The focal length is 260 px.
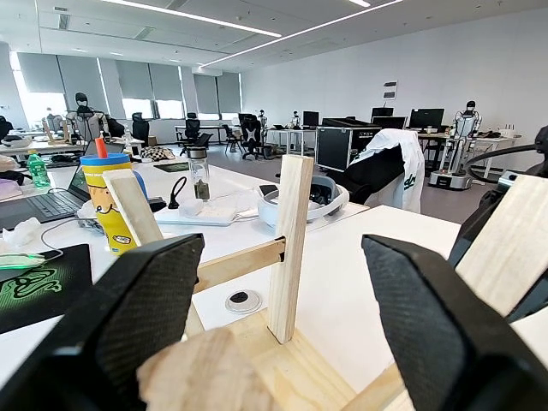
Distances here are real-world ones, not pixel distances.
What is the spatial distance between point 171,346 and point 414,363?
0.215 feet

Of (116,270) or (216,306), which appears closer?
(116,270)

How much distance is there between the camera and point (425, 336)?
6.2 cm

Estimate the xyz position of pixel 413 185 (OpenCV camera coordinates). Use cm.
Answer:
(84.1, -24.6, 163.8)

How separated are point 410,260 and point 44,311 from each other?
0.536 meters

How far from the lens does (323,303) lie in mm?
415

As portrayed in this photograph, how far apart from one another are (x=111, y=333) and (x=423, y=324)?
0.070 m

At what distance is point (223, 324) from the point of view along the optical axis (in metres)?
0.370

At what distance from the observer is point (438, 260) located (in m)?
0.069

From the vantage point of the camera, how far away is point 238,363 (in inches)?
3.16

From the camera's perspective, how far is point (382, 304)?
0.278ft

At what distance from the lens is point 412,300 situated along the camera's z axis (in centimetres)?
6.7

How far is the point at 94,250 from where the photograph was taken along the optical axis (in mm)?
594

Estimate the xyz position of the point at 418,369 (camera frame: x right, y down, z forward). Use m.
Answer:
(0.035, 0.037, 0.066)

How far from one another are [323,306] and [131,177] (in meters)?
0.321

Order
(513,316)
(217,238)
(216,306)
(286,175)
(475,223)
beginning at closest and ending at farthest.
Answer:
(513,316)
(475,223)
(286,175)
(216,306)
(217,238)

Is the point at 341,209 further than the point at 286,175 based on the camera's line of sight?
Yes

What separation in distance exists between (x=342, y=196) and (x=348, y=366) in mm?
523

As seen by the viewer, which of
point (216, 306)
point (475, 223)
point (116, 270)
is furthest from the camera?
point (216, 306)

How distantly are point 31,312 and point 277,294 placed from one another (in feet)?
1.292

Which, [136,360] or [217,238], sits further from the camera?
[217,238]

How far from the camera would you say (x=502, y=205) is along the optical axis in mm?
177

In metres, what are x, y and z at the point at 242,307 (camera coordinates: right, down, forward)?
(-0.057, 0.128, 0.397)
